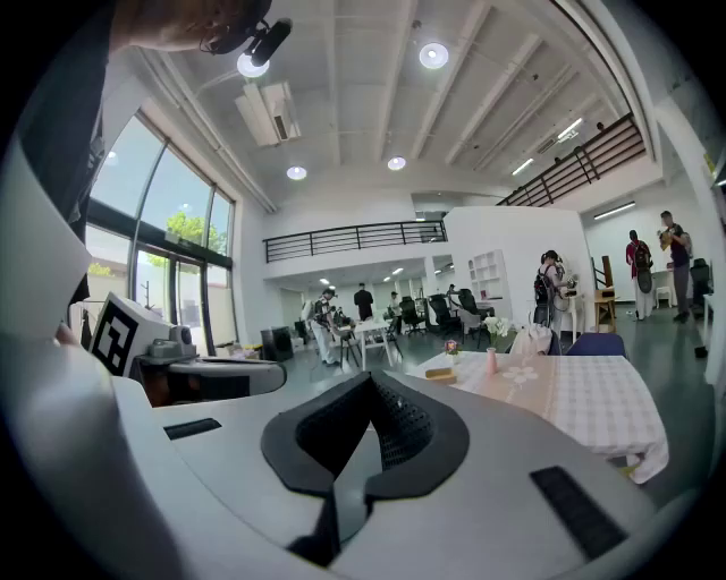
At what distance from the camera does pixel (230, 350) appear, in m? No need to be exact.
2.9
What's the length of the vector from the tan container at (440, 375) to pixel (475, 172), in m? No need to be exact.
8.0
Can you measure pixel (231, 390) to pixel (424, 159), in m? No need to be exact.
7.3
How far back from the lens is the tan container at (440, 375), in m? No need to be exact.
0.9
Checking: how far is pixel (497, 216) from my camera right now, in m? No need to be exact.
3.3
